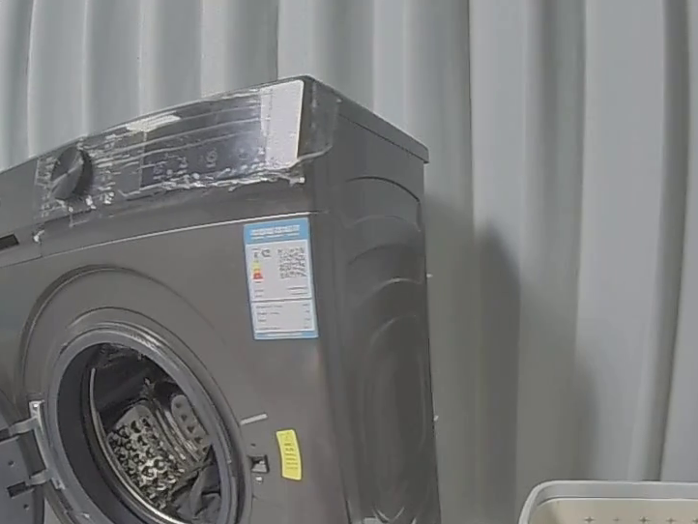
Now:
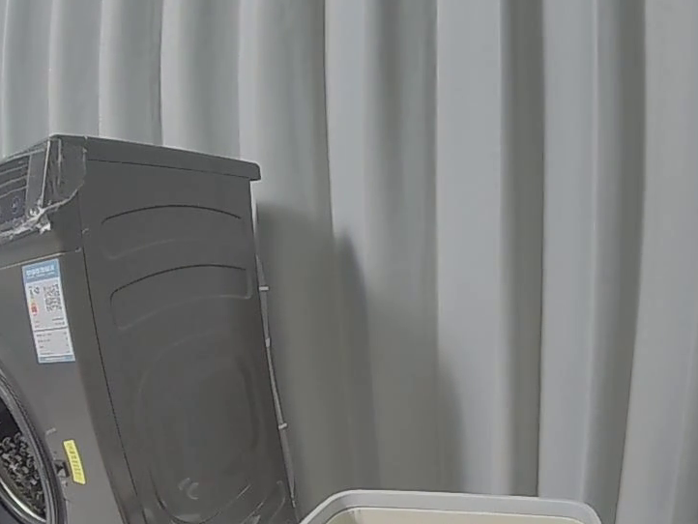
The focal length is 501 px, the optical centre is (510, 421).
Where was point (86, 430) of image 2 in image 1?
[317, 417]
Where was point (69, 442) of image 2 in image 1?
[285, 432]
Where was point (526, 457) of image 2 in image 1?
[656, 452]
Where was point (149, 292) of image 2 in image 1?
[369, 268]
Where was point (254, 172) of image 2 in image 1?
[426, 155]
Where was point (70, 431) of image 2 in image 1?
[288, 419]
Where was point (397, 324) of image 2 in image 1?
[545, 317]
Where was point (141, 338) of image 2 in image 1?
[364, 318]
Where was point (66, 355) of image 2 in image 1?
[302, 330]
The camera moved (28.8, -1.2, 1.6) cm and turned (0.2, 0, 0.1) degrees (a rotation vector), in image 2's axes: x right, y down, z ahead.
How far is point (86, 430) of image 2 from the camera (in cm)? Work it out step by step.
In image 1: (317, 417)
Lens distortion: too large to triangulate
Estimated depth ≈ 46.2 cm
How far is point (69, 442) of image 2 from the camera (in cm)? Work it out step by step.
In image 1: (285, 432)
Lens distortion: too large to triangulate
Estimated depth ≈ 46.9 cm
